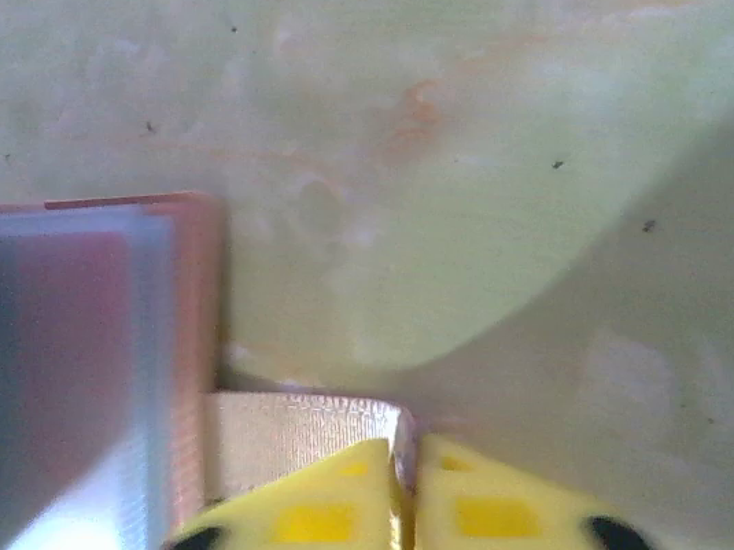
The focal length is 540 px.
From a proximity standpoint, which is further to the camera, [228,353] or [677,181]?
[228,353]

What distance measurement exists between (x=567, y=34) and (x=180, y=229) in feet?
0.265

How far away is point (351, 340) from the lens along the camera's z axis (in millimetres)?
102

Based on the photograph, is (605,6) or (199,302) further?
(199,302)

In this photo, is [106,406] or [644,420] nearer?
[644,420]

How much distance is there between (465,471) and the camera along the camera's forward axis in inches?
3.07

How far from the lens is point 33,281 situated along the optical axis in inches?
4.81

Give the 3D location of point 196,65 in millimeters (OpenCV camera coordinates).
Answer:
(-38, -46, 118)

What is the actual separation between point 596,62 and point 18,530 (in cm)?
15.3

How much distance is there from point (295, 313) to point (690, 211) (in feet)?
0.236

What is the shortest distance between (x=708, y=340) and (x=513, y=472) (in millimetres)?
35

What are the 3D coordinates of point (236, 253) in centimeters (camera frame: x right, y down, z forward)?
(-2.7, -0.5, 11.4)

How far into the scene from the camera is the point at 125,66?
0.419ft

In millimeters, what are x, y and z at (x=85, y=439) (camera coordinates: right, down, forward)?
(-60, 35, 117)

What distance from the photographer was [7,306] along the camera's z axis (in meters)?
0.126

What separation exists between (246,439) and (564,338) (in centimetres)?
6.7

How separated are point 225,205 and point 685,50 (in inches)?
3.51

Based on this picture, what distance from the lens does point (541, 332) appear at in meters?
0.087

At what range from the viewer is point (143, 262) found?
110 mm

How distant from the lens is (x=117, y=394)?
0.113m

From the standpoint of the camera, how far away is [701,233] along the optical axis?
0.249ft
